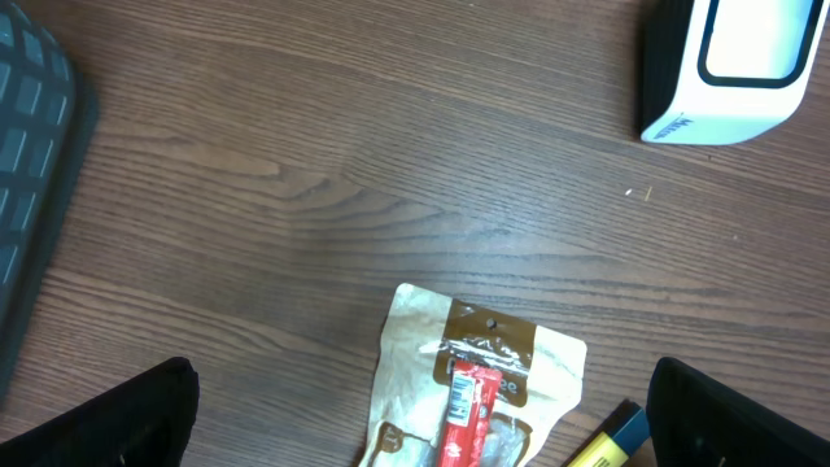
hand lateral shift for the yellow highlighter @ [620, 439] ... 0.153 m to the right
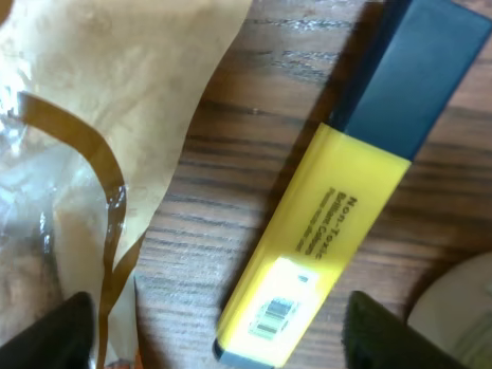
hand lateral shift for the packet @ [50, 86] ... 0.042 m to the left
